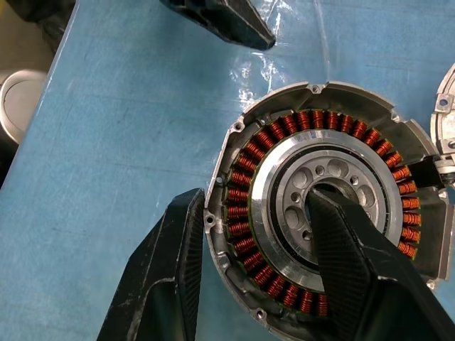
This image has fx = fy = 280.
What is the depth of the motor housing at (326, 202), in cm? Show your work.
Actual size ≈ 9.2 cm
Edges: (213, 259), (436, 148)
Apparent size = √((436 - 213)² + (259 - 148)²) = 249 px
Depth = focal length × actual size / apparent size = 280 × 9.2 / 249 = 10.3 cm
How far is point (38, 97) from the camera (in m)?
0.157
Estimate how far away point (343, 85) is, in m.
0.109
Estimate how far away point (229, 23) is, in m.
0.097
